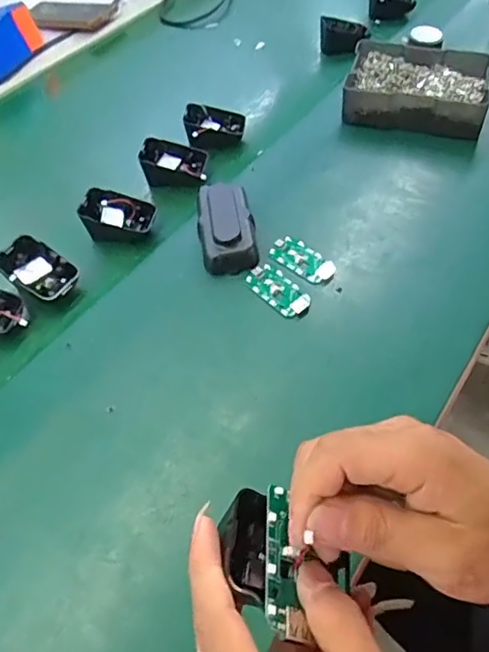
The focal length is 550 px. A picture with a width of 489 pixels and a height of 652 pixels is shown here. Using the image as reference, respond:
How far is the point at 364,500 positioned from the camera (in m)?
0.234

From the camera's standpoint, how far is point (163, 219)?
56.2 cm

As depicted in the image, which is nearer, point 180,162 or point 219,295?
point 219,295

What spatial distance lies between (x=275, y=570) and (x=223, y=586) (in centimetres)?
2.6

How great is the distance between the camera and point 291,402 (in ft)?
1.387

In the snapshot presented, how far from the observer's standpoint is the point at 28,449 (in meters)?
0.422

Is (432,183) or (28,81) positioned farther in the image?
(28,81)

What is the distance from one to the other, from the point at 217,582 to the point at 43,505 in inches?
8.35

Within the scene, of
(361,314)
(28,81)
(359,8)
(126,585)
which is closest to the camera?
(126,585)

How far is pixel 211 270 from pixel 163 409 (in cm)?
13.8

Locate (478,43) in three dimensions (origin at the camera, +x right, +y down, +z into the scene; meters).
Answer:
(0.387, -0.467, 0.862)

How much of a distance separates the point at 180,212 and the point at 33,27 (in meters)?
0.480

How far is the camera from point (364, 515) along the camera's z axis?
0.231m

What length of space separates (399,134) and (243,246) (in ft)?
0.826

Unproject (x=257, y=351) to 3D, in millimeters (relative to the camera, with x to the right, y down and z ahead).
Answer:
(11, 20, 444)

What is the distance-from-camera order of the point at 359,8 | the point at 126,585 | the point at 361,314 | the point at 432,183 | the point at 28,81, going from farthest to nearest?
the point at 359,8 > the point at 28,81 > the point at 432,183 > the point at 361,314 > the point at 126,585

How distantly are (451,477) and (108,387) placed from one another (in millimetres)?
291

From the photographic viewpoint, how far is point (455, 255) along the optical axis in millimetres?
497

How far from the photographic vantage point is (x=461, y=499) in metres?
0.225

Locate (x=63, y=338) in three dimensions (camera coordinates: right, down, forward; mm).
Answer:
(-152, 10, 477)

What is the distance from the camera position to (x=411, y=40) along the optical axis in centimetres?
68.0

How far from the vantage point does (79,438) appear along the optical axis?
423mm
